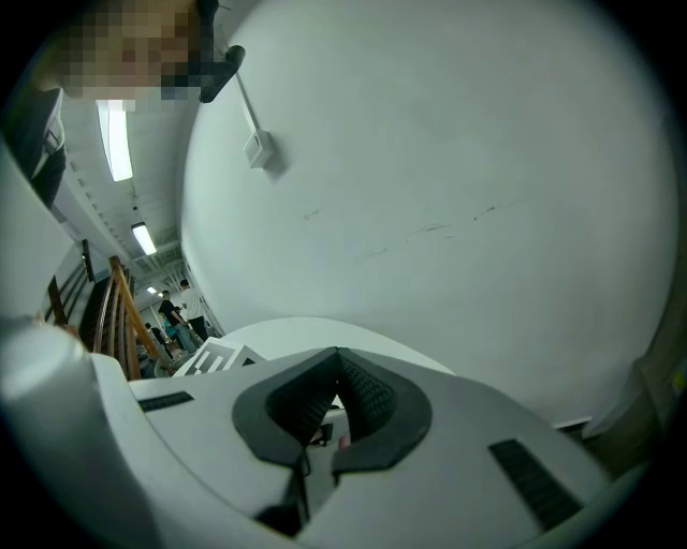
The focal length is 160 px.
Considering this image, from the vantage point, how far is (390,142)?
9.90 inches

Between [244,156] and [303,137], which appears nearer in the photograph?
[303,137]

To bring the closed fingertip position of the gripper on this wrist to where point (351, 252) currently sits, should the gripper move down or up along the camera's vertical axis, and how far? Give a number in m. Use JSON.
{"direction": "up", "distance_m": 0.096}

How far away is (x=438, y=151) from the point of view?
0.217 m

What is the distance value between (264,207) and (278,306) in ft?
1.427

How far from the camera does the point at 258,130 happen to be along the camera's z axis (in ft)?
1.161

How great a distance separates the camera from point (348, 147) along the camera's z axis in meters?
0.296

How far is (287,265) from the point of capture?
55.6cm

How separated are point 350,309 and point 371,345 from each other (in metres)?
0.150

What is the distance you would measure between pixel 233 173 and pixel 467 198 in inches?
31.29

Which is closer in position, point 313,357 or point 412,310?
point 313,357

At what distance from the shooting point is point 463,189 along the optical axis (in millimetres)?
220

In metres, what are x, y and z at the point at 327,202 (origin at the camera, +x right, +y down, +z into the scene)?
(-0.034, -0.165, 0.375)

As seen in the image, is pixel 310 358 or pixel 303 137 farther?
pixel 303 137

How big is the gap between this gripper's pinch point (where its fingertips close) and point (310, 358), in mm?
18

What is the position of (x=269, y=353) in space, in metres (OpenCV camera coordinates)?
(-0.226, 0.262, 0.454)

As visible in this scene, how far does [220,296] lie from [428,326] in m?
1.801

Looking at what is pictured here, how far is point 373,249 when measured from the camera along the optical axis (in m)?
0.359

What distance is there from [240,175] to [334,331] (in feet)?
2.187

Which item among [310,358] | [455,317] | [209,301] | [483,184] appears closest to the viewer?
[310,358]

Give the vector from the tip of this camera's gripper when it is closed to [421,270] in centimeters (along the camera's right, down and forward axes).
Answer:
(17.0, -5.2, 20.7)

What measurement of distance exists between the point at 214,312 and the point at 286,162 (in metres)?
2.950

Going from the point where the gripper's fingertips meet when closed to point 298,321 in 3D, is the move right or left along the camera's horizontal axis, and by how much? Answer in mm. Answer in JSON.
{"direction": "left", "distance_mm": 161}

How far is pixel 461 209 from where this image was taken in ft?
0.769

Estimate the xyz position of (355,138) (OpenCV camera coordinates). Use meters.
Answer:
(0.029, -0.271, 0.280)

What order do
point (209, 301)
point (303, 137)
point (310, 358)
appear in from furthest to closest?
point (209, 301)
point (303, 137)
point (310, 358)

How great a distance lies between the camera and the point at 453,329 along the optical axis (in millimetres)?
311
